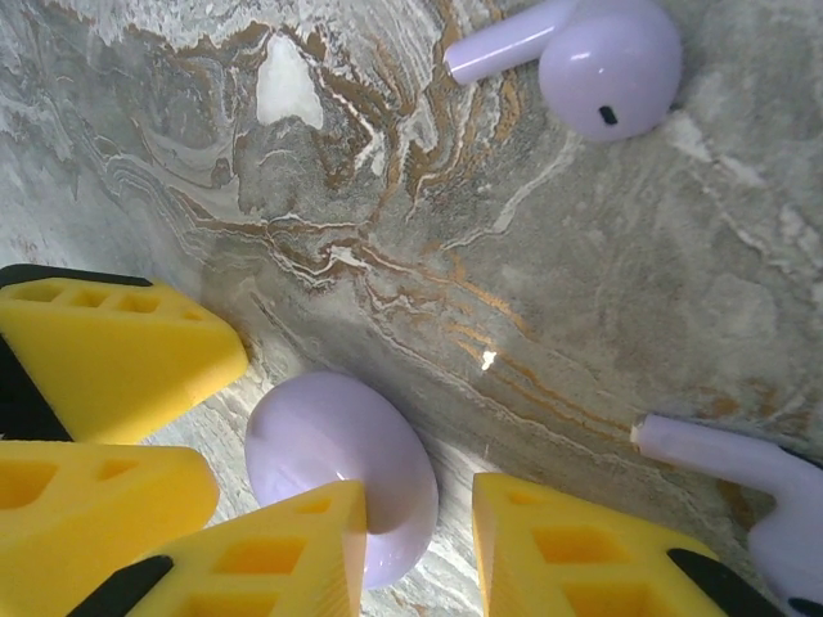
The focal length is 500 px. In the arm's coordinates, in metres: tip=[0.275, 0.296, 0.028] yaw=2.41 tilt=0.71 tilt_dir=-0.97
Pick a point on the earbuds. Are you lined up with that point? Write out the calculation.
Earbuds: pixel (605, 66)
Going straight down, the gripper lands at: (422, 496)
Gap right in the picture ≈ 0.029 m
Gap up in the picture ≈ 0.070 m
Picture right, in the arm's axes = (cos(yaw), sin(yaw)) = (cos(2.41), sin(2.41)) = (-0.744, 0.668)
Picture up, in the arm's axes = (-sin(yaw), cos(yaw)) = (-0.668, -0.744)
Move = gap right × picture right + gap up × picture up = 0.029 × (-0.744, 0.668) + 0.070 × (-0.668, -0.744) = (-0.068, -0.033) m
Goal = tip + move = (0.275, 0.296) + (-0.068, -0.033) = (0.207, 0.263) m
Length of the move = √((-0.068)² + (-0.033)²) = 0.076 m
Lined up (within 0.02 m)? 0.076 ≥ 0.02, so no
